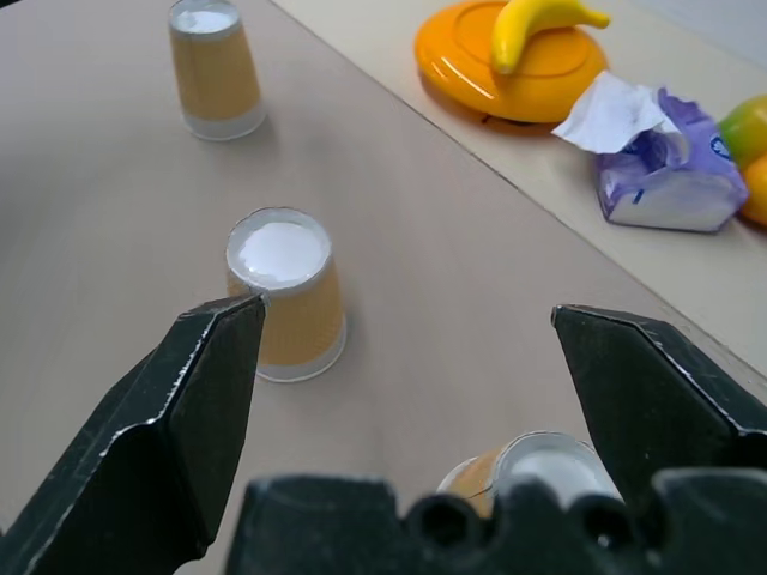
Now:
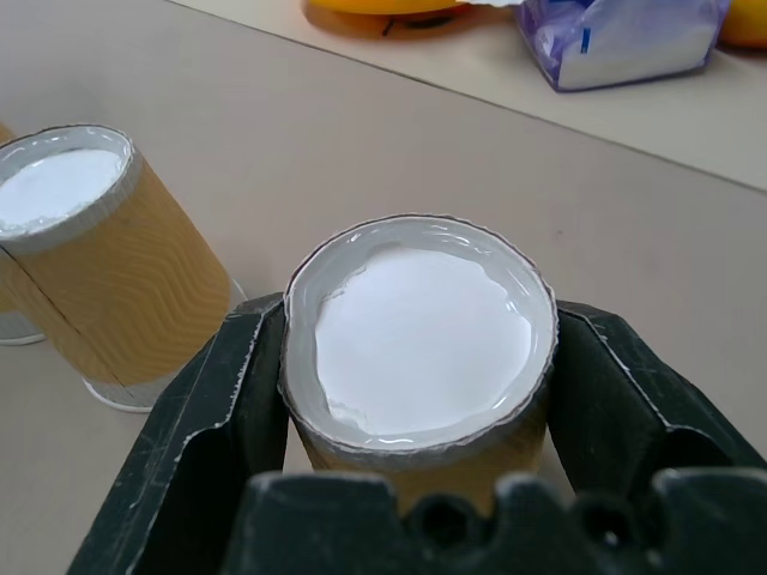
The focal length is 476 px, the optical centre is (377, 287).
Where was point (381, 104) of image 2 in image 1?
[472, 194]
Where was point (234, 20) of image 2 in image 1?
[357, 65]
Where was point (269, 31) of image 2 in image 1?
[387, 87]
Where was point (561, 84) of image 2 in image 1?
[611, 218]
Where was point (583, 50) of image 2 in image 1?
[634, 202]
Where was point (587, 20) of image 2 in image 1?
[644, 183]
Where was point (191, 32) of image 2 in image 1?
[320, 68]
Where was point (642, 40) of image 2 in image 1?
[680, 205]
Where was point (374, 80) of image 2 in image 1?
[469, 168]
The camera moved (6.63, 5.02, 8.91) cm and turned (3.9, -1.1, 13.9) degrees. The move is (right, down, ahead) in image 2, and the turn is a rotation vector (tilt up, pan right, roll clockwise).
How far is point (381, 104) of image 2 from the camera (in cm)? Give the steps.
Same point in image 1: (472, 194)
Lens distortion: small
Corrected for the turn = (472, 194) rotated by (-3.9, 1.1, -13.9) degrees = (459, 206)
Disparity in y = 206 − 104 = 102 px
Pixels from centre = 206 − 287 = -81 px
Depth = (focal length × move down − pixels from centre × move ahead) / disparity = (476 × 5.02 − (-81) × 8.91) / 102 = (2389.52 − (-721.71)) / 102 = 3111.23 / 102 = 30.5 cm
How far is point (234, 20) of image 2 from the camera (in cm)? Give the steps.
Same point in image 1: (357, 65)
Lens distortion: small
Corrected for the turn = (357, 65) rotated by (-3.9, 1.1, -13.9) degrees = (319, 113)
Disparity in y = 113 − 20 = 93 px
Pixels from centre = 113 − 287 = -174 px
Depth = (focal length × move down − pixels from centre × move ahead) / disparity = (476 × 5.02 − (-174) × 8.91) / 93 = (2389.52 − (-1550.34)) / 93 = 3939.86 / 93 = 42.4 cm
